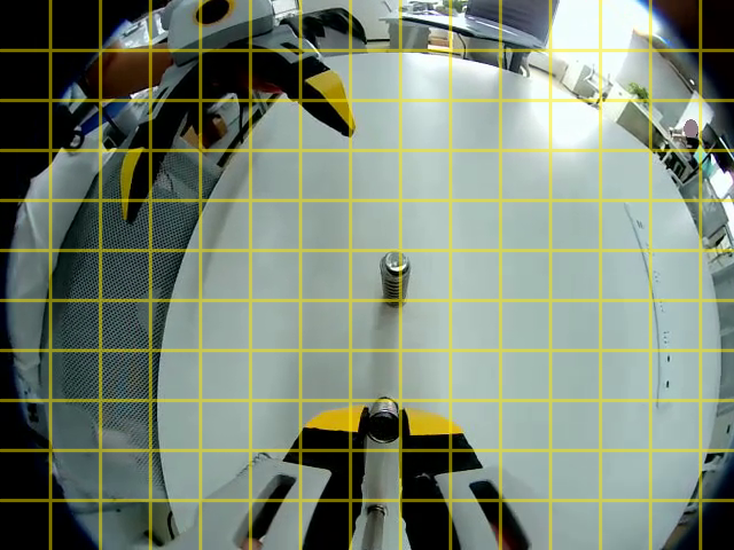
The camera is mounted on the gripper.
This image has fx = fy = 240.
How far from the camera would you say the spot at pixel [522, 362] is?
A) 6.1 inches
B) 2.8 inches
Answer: A
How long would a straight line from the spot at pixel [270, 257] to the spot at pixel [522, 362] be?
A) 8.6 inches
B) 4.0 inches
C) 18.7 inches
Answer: A
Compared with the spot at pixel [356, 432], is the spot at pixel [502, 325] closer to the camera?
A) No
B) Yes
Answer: A
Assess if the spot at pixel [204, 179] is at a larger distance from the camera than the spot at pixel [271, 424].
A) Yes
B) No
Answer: A
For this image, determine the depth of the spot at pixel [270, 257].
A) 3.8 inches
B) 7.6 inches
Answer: B
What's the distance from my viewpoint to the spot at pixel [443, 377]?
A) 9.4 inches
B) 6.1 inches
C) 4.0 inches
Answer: B
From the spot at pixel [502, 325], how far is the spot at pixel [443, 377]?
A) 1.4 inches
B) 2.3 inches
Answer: B
